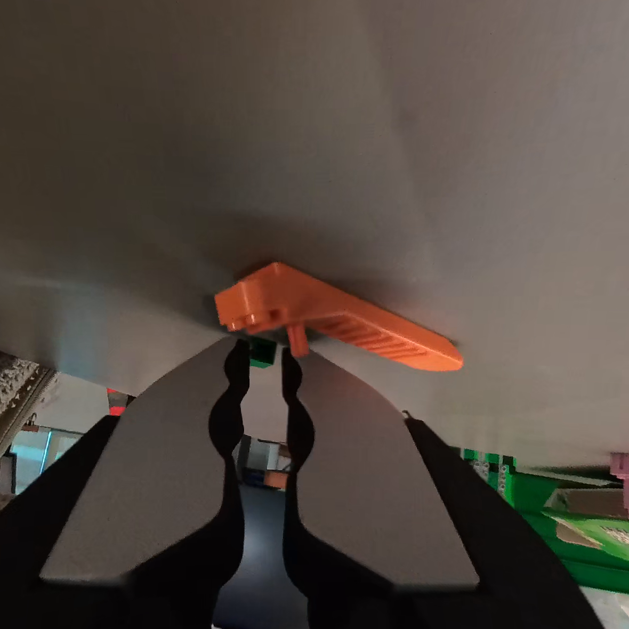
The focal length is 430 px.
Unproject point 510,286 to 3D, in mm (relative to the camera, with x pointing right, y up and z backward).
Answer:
(36, 4, -88)

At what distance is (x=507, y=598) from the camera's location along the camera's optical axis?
0.06 m

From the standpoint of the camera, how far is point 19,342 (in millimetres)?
211

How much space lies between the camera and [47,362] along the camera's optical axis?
0.26 meters

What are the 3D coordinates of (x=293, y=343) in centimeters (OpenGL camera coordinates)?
(-0.6, -0.8, -10.3)

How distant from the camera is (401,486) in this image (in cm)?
7.7

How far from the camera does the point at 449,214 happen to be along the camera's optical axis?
0.225 ft

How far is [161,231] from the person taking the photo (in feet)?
0.27

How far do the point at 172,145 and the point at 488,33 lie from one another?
0.126ft

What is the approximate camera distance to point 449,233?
0.07 meters

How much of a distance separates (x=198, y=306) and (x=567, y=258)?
87 millimetres

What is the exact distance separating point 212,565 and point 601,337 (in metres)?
0.10

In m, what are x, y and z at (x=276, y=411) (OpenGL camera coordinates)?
(-0.032, -0.080, -0.336)

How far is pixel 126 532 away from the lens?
0.201ft

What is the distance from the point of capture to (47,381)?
0.906ft
